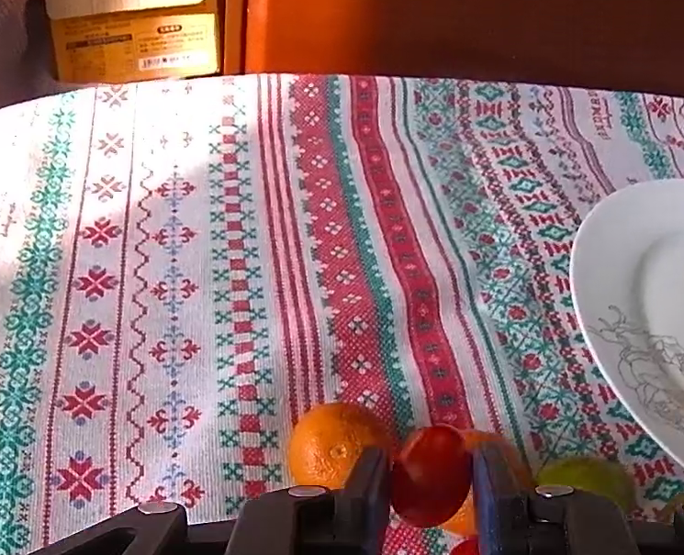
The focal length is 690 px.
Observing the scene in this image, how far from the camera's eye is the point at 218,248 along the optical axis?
10.96 inches

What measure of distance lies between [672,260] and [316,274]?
164 mm

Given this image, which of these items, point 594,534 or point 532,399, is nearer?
point 594,534

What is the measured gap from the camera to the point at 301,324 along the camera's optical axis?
248mm

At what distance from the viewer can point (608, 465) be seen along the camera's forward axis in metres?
0.197

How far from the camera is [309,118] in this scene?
33.7 cm

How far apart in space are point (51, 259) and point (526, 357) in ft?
0.634

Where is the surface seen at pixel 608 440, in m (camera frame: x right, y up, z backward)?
(0.094, -0.058, -0.225)

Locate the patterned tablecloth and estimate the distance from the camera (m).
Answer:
(143, 306), 0.254 m

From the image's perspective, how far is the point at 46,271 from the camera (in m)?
0.259

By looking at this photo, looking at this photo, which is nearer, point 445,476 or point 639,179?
point 445,476

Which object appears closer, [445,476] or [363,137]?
[445,476]

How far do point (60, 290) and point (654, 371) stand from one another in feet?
0.757

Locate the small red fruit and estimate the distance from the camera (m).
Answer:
[430, 476], 0.145 m

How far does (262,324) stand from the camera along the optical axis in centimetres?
25.0

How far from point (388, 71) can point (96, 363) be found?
233mm

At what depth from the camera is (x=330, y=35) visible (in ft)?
1.171

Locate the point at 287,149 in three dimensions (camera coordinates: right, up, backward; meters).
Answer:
(-0.027, 0.061, -0.324)

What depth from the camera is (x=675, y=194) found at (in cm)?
31.8
